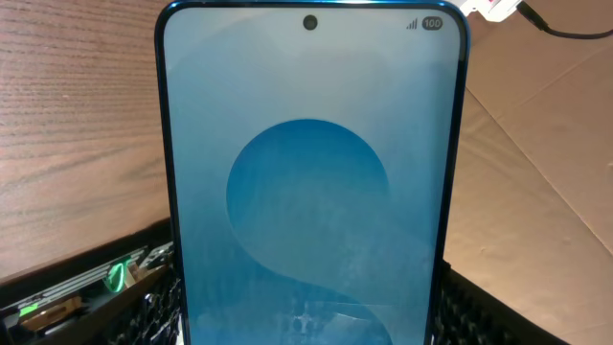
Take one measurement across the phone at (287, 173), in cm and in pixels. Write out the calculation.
Actual size ≈ 7.1 cm
Edges: (167, 173), (452, 173)
Size in the image = 452 − 167 = 285 px
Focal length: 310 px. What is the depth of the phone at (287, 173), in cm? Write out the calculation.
Distance = focal length × actual size / size in the image = 310 × 7.1 / 285 = 7.7 cm
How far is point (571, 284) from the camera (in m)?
0.68
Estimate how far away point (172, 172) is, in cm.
7.8
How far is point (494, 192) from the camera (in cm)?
73.2
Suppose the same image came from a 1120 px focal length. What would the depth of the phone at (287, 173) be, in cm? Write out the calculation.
Distance = focal length × actual size / size in the image = 1120 × 7.1 / 285 = 27.9 cm
